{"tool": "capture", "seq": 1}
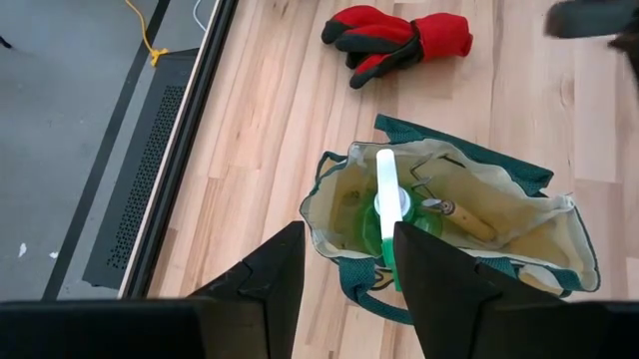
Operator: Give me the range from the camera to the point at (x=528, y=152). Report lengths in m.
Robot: Relative to the camera, the point at (x=528, y=152) sits at a depth of 0.374 metres.
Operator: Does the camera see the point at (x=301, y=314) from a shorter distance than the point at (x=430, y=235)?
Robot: No
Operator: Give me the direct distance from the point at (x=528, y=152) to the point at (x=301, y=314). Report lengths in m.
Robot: distance from the point at (x=528, y=152) to the point at (x=301, y=314) is roughly 0.325 metres
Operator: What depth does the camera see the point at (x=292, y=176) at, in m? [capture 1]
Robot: Relative to the camera, the point at (x=292, y=176) sits at a depth of 0.416 metres.
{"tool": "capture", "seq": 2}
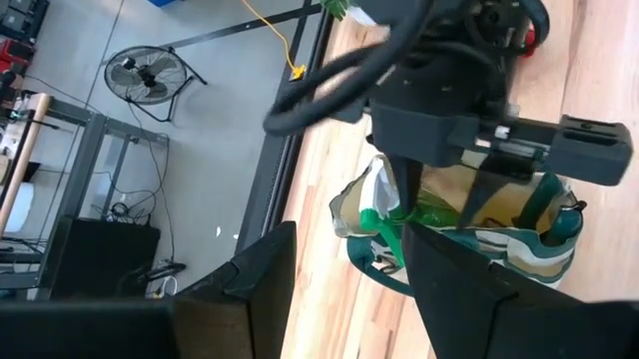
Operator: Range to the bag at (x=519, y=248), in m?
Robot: The distance between the lens and the bag at (x=519, y=248) is 0.238 metres.
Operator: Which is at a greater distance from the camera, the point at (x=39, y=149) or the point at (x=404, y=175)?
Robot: Comparing the point at (x=39, y=149) with the point at (x=404, y=175), the object at greater depth is the point at (x=39, y=149).
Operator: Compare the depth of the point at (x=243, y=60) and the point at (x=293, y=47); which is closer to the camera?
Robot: When the point at (x=243, y=60) and the point at (x=293, y=47) are compared by distance to the camera, the closer is the point at (x=293, y=47).
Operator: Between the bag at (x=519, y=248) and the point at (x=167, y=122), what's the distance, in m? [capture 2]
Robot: The distance separating the bag at (x=519, y=248) and the point at (x=167, y=122) is roughly 2.778 metres.
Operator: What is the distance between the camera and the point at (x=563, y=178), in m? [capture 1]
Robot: The distance from the camera to the point at (x=563, y=178) comes out to 0.360 metres.
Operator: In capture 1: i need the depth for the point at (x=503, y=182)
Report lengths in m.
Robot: Relative to the camera, the point at (x=503, y=182) sits at a depth of 0.239 metres.
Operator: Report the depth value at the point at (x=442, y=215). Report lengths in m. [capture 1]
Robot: Seen from the camera, the point at (x=442, y=215) lies at a depth of 0.262 metres.
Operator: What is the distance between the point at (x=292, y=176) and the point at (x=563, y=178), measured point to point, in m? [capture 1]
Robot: The estimated distance from the point at (x=563, y=178) to the point at (x=292, y=176) is 0.316 metres.
